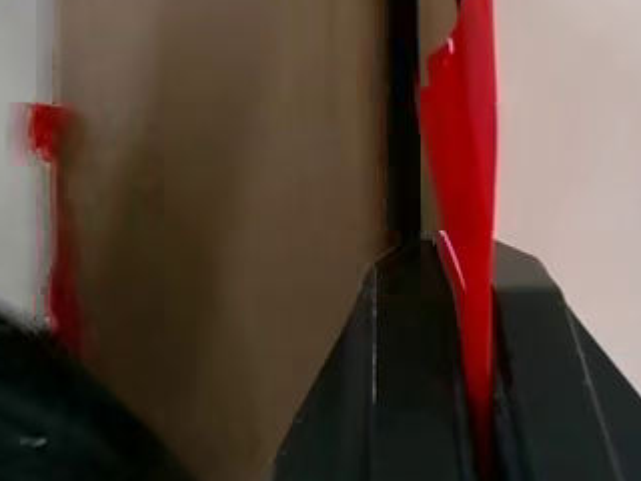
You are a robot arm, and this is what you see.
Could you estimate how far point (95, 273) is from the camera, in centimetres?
approximately 11.3 centimetres
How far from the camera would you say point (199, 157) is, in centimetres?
approximately 11.0 centimetres
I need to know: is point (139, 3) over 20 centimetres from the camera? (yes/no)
no
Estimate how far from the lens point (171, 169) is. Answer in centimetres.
approximately 11.1 centimetres
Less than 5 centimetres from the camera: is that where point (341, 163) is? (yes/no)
no
